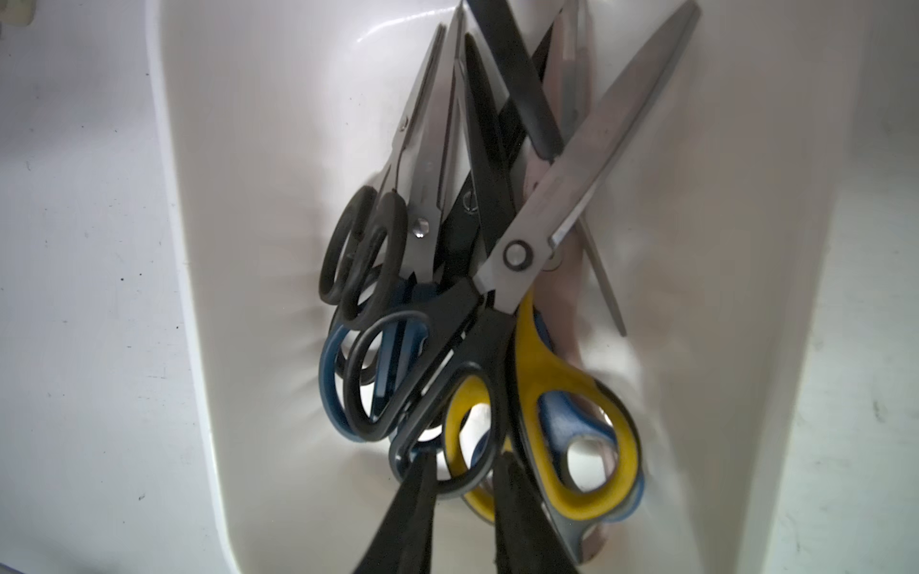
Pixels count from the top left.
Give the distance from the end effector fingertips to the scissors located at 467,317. 1.6 inches
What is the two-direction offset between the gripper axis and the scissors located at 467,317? right: 0.1 inches, up: 1.4 inches
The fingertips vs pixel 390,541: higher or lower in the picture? higher
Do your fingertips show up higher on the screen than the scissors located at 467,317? no
